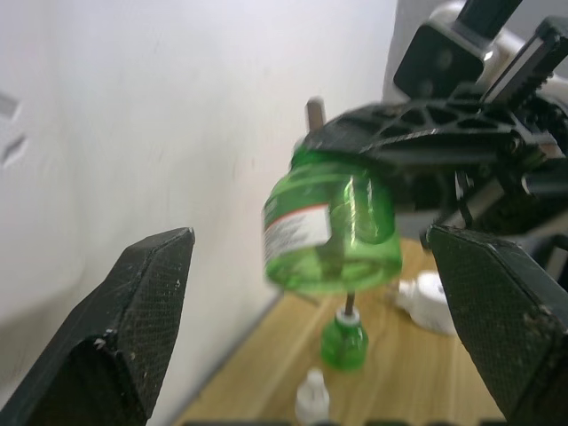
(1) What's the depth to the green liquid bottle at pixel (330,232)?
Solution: 10.3 cm
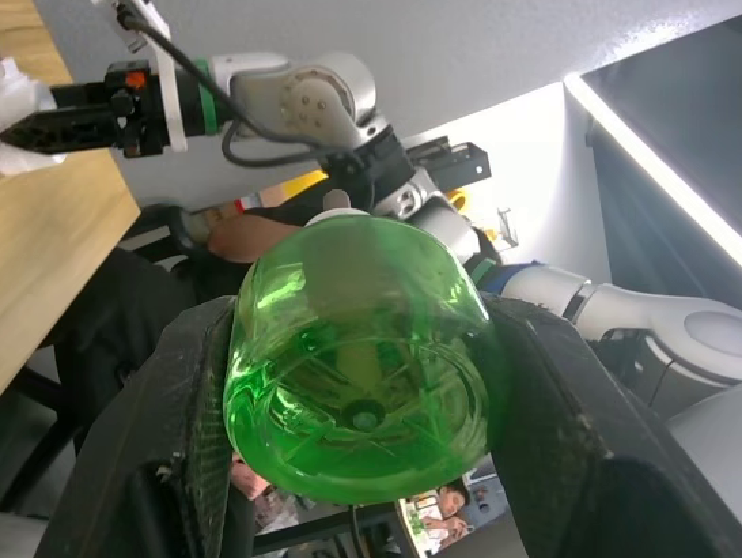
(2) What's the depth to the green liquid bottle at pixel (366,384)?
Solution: 7.8 cm
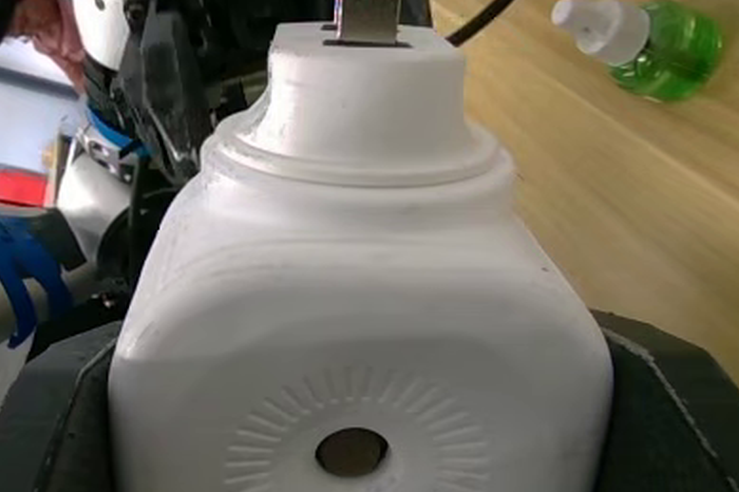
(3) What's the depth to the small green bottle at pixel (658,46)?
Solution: 33.9 cm
